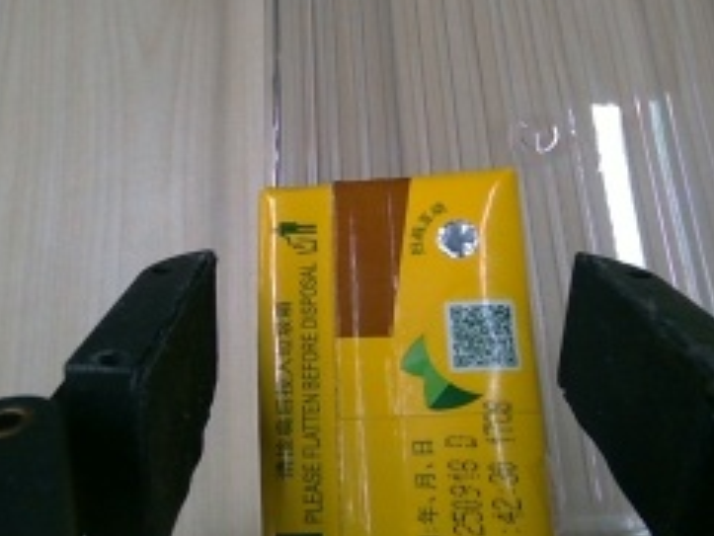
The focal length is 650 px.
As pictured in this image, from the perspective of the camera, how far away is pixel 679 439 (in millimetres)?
73

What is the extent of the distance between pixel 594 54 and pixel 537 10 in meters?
0.027

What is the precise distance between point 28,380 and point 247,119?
0.117 metres

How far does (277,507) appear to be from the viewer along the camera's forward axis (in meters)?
0.086

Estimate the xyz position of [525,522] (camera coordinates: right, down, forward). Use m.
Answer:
(0.022, 0.033, 0.084)

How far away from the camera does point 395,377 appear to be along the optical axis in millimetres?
90

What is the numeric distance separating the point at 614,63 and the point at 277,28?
0.411 feet

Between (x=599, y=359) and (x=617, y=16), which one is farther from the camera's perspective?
(x=617, y=16)

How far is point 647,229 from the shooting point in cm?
21.5

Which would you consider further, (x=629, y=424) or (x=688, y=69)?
(x=688, y=69)

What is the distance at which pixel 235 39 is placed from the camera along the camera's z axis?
0.243 m

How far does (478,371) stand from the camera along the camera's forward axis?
0.293 feet

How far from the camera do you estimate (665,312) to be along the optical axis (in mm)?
80

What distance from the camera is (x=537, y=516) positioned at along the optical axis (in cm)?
8.5

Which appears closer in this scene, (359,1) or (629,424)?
(629,424)

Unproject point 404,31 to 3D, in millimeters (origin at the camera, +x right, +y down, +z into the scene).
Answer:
(18, -89, 241)

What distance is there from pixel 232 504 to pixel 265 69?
15.2cm

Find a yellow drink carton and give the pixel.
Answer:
(407, 413)
